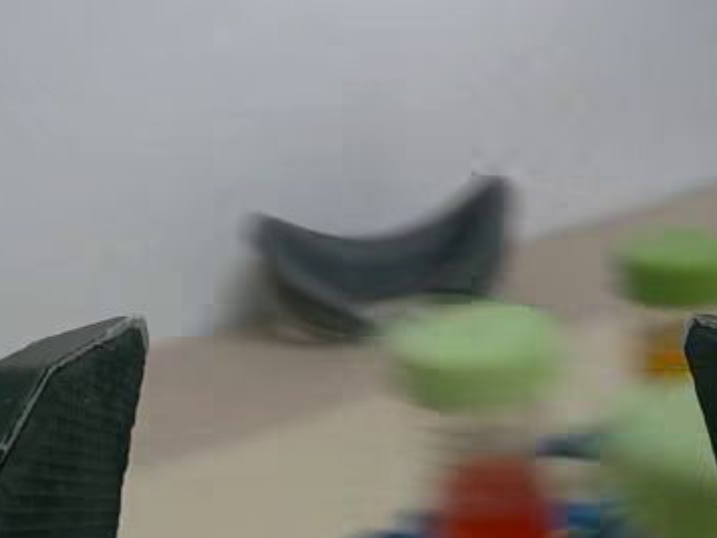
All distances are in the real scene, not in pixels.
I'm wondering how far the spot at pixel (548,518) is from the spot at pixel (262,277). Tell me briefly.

43.2 centimetres or so.

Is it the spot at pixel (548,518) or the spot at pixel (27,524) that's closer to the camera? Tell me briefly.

Should be the spot at pixel (27,524).

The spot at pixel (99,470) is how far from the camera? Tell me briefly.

Around 8.2 centimetres.

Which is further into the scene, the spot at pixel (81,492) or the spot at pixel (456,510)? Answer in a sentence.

The spot at pixel (456,510) sits farther back.

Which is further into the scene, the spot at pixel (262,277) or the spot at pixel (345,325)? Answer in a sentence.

I think the spot at pixel (262,277).

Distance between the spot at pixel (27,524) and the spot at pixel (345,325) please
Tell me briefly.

Best guess: 45.4 centimetres.

